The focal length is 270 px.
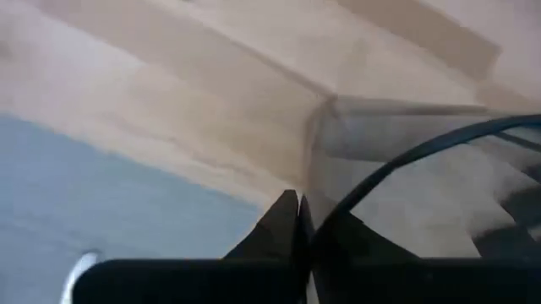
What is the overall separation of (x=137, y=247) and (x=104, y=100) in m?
0.12

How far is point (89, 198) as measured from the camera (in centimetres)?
21.6

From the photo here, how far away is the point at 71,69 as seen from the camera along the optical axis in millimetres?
201

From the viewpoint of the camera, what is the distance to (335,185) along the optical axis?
220 millimetres

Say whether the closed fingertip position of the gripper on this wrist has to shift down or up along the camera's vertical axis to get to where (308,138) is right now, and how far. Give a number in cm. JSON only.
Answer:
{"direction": "up", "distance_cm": 3.1}

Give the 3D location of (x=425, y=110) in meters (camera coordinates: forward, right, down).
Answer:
(0.211, 0.119, -0.034)

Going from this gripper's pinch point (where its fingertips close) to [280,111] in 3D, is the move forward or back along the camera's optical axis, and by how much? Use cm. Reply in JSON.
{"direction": "forward", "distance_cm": 9.9}

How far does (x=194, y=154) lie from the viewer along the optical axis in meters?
0.21

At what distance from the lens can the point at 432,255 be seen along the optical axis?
232 mm

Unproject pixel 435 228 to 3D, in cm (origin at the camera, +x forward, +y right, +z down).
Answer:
(22.8, 13.7, 6.2)

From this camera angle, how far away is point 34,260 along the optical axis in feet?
0.73

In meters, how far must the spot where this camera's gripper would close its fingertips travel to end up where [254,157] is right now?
0.11

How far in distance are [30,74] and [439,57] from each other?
1.003ft

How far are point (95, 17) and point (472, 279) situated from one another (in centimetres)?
25.0

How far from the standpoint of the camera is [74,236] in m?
0.22

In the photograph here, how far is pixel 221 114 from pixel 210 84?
0.02 metres

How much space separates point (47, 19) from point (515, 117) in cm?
36.1

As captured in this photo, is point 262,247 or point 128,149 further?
point 128,149

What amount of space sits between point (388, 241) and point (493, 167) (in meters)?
0.22

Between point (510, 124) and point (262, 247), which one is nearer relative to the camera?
point (262, 247)

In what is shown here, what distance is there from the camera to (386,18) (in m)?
0.20

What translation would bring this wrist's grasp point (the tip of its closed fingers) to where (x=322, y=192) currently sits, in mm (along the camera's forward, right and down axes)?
(111, 30, 12)

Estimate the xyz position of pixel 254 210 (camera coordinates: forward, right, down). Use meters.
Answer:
(0.221, -0.015, 0.045)

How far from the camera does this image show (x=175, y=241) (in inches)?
8.80

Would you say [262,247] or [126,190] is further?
[126,190]
